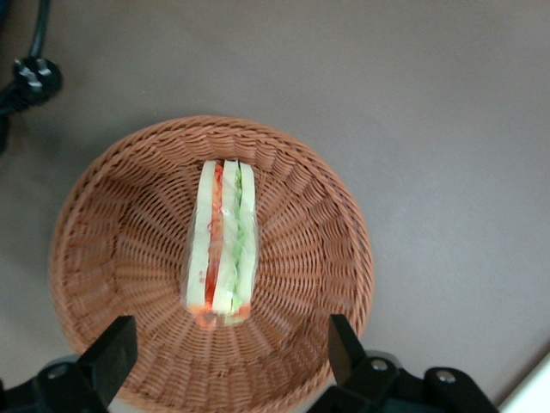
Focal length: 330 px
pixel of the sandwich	x=222, y=246
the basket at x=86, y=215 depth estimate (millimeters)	301
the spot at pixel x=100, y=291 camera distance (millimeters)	326
